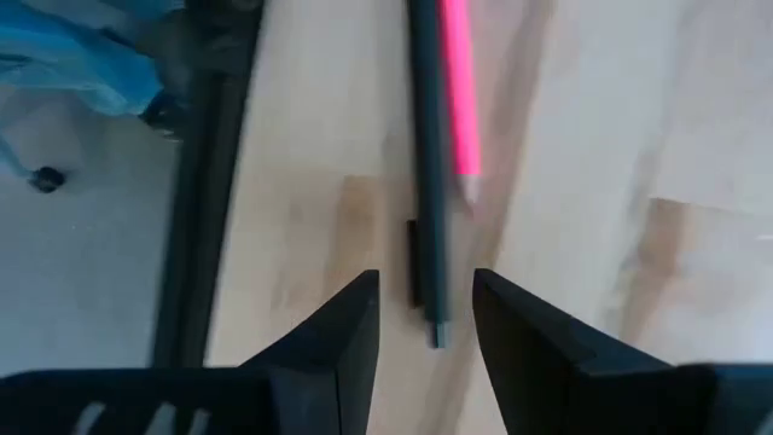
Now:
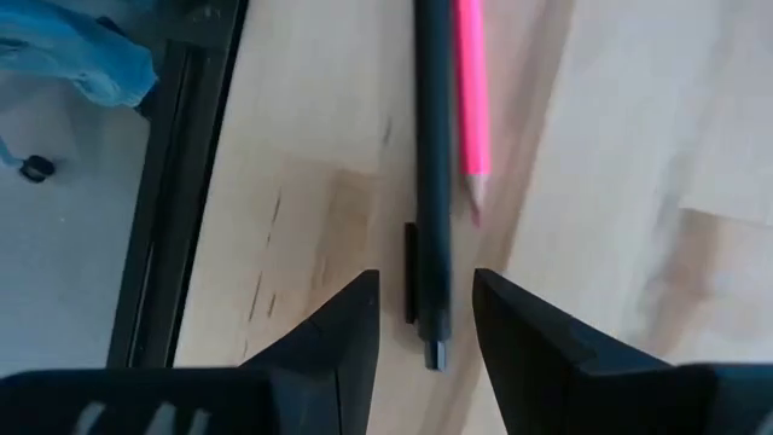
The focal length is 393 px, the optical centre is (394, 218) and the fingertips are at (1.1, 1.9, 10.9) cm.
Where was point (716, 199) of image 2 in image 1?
[680, 189]
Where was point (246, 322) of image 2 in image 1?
[270, 312]
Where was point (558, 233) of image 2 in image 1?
[542, 226]
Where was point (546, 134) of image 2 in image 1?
[529, 136]
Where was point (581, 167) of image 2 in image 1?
[561, 165]
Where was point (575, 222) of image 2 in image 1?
[557, 216]
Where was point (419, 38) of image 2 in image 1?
[413, 53]
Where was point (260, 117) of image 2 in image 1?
[274, 132]
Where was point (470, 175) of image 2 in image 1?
[462, 176]
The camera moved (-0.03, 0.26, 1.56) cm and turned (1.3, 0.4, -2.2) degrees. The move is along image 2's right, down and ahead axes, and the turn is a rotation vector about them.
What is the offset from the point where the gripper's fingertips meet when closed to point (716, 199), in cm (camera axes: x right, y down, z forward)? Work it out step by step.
In image 1: (680, 189)
Lens distortion: small
With the camera's turn undone = (680, 189) rotated by (-1.3, -0.4, 2.2) degrees = (676, 209)
Disparity in x = 676 - 716 = -40 px
Pixels from centre = 676 - 394 = 282 px
Depth = (focal length × move right - pixels from centre × move ahead) / disparity = (393 × (-0.03) - 282 × 1.56) / (-40) = (-11.79 - 439.92) / (-40) = -451.71 / (-40) = 11.3 cm
Right of the camera = (x - centre x) × depth / focal length = (716 - 394) × 11.3 / 393 = 9.3 cm
Down from the camera = (y - centre y) × depth / focal length = (199 - 218) × 11.3 / 393 = -0.5 cm
From the fingertips = (right, down, depth) - fingertips = (9.3, -0.5, 11.3) - (1.1, 1.9, 10.9) = (8.2, -2.4, 0.4) cm
Between the fingers? no
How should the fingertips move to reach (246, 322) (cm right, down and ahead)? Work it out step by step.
In image 1: (270, 312)
Lens distortion: small
With the camera's turn undone = (270, 312) rotated by (-1.3, -0.4, 2.2) degrees = (263, 317)
Disparity in x = 263 - 246 = 17 px
Pixels from centre = 263 - 394 = -131 px
Depth = (focal length × move right - pixels from centre × move ahead) / disparity = (393 × (-0.03) - (-131) × 1.56) / 17 = (-11.79 - (-204.36)) / 17 = 192.57 / 17 = 11.3 cm
Right of the camera = (x - centre x) × depth / focal length = (246 - 394) × 11.3 / 393 = -4.3 cm
Down from the camera = (y - centre y) × depth / focal length = (322 - 218) × 11.3 / 393 = 3.0 cm
From the fingertips = (right, down, depth) - fingertips = (-4.3, 3.0, 11.3) - (1.1, 1.9, 10.9) = (-5.4, 1.1, 0.4) cm
Between the fingers? no
